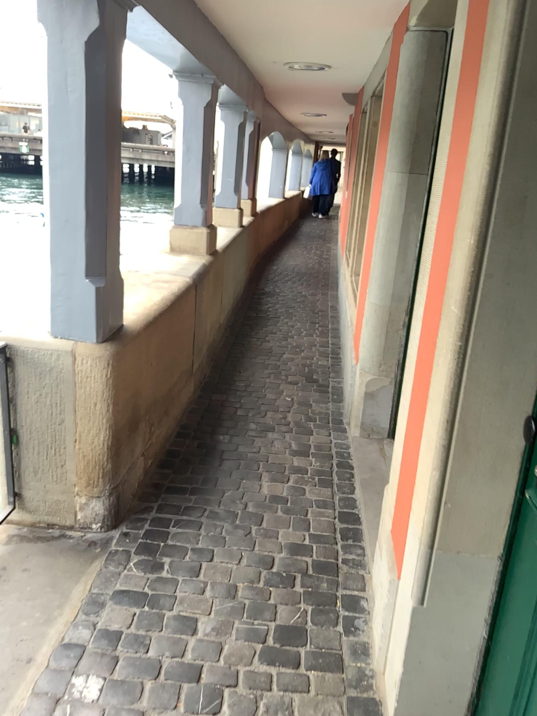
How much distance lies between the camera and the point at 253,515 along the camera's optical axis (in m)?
2.52

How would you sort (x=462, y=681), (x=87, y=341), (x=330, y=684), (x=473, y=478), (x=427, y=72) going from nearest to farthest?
(x=473, y=478) → (x=462, y=681) → (x=330, y=684) → (x=87, y=341) → (x=427, y=72)

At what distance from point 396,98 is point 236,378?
199 cm

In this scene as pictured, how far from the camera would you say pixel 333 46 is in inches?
160

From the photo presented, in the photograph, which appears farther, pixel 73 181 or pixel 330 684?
pixel 73 181

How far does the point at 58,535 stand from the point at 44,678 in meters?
0.66

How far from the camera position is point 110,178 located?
2.01m

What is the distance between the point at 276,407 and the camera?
11.9 feet

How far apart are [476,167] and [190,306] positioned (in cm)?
227

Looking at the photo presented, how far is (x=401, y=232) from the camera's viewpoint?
2.90 meters

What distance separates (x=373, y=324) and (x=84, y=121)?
1.73 m

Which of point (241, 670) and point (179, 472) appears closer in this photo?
point (241, 670)

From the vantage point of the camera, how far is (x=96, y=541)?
2284mm

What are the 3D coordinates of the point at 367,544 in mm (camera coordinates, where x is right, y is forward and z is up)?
(380, 2352, -713)

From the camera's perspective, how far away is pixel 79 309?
211 centimetres

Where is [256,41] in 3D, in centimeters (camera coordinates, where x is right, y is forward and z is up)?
(-8, 409, 213)

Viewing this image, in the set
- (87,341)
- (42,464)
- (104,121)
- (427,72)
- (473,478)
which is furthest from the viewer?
(427,72)

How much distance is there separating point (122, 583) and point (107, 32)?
1843 mm

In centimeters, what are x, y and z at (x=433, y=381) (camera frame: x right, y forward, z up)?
(37, 139, -5)

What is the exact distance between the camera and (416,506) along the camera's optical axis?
157cm

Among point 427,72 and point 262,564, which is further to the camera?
point 427,72

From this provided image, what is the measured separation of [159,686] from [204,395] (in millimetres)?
2169

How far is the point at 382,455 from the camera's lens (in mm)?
2975
